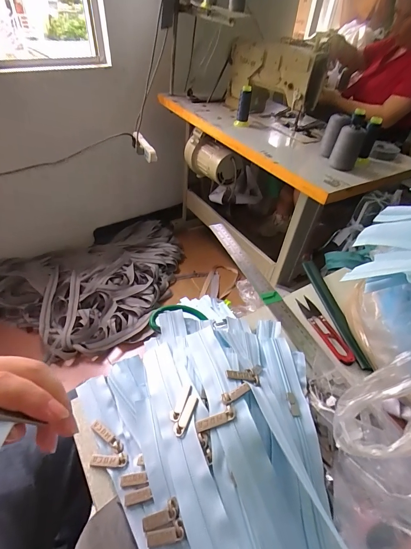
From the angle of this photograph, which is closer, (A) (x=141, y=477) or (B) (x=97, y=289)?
(A) (x=141, y=477)

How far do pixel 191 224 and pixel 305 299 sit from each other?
132.3 centimetres

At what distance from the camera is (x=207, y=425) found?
0.27 metres

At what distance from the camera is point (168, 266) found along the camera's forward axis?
57.57 inches

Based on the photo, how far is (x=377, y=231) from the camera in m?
0.34

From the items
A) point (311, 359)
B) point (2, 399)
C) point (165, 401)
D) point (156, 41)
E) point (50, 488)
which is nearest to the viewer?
point (2, 399)

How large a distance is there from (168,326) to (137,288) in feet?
3.12

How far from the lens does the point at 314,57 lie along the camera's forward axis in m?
0.96

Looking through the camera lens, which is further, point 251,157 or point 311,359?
point 251,157

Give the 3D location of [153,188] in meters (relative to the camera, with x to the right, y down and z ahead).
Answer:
(-0.275, -0.455, 1.579)

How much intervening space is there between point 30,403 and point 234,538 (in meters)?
0.18

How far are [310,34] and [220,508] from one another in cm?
229.8

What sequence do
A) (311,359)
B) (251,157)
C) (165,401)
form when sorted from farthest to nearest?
(251,157), (311,359), (165,401)

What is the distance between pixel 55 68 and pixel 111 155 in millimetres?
354

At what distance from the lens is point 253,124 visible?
1126mm

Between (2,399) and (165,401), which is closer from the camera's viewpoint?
(2,399)

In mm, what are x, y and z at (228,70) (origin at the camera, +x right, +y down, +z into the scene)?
(99, -891, 1299)

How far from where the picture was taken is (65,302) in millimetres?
1255

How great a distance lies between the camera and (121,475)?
0.28 meters

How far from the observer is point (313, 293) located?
1.568 feet

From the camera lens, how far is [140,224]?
1.64m

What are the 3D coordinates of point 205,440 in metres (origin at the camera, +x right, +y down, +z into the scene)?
(0.000, 0.148, 0.265)

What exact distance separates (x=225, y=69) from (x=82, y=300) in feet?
3.81
